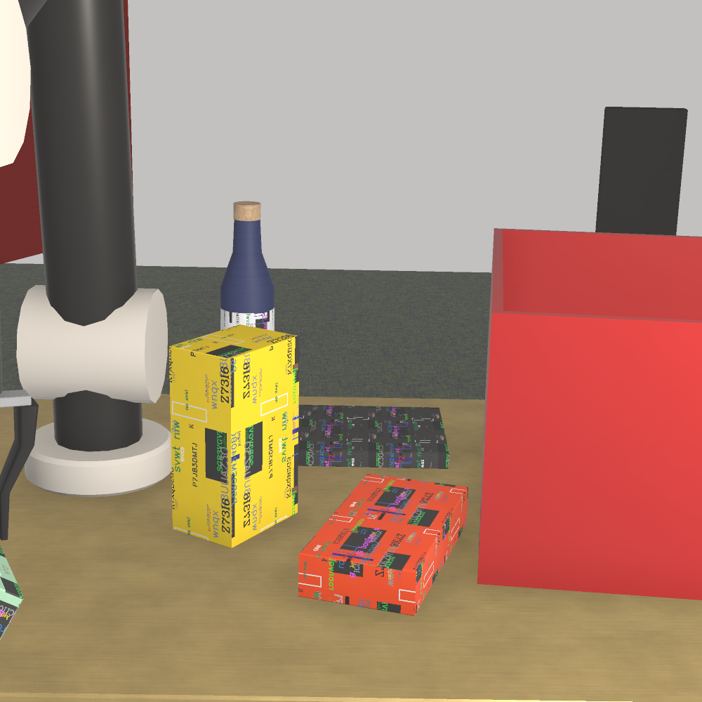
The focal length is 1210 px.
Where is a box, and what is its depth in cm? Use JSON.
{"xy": [384, 544], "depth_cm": 93.2}
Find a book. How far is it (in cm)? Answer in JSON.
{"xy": [371, 436], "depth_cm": 122.9}
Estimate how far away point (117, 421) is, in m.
1.121
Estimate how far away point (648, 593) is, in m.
0.936
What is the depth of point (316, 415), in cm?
129.2
